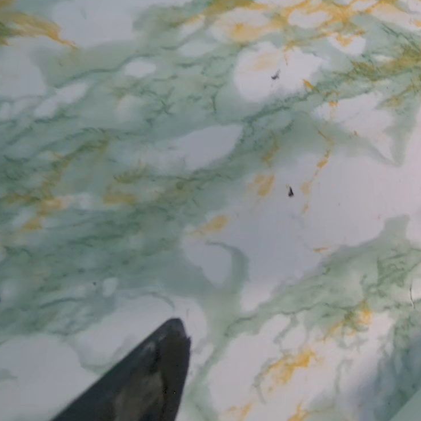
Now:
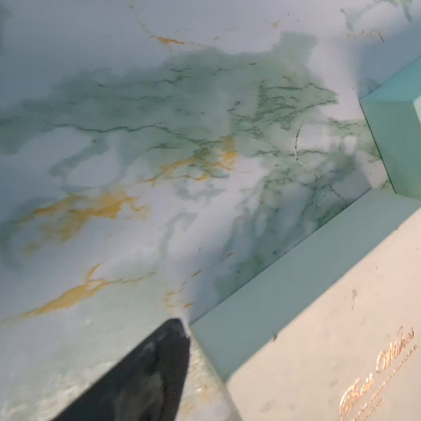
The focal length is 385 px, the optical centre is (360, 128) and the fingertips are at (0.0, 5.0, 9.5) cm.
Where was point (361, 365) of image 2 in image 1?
out of view
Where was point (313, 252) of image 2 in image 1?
out of view
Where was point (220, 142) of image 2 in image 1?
[359, 305]
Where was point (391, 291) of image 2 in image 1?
out of view
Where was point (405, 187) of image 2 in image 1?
out of view
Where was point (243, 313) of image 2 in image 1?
out of view
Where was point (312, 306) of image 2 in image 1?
out of view
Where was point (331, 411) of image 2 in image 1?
out of view
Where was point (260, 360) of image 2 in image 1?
out of view
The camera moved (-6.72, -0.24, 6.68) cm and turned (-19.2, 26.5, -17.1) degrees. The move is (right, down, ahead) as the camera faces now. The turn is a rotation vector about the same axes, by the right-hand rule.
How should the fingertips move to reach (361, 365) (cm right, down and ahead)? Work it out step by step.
Match in image 1: out of view, so can't triangulate
Depth by eye ≈ 14.4 cm
Right of the camera ≈ 0.0 cm
Down from the camera ≈ 8.4 cm
Offset = (right, down, depth) - fingertips = (0.0, 8.4, 14.4) - (0.0, 5.0, 9.5) = (0.0, 3.4, 4.9) cm
Is that point where the fingertips would close? no
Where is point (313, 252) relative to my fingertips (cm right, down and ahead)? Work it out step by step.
Match in image 1: out of view, so can't triangulate
Depth by eye ≈ 15.5 cm
Right of the camera ≈ -1.9 cm
Down from the camera ≈ 4.7 cm
Offset = (right, down, depth) - fingertips = (-1.9, 4.7, 15.5) - (0.0, 5.0, 9.5) = (-1.9, -0.3, 6.0) cm
Is that point where the fingertips would close? no
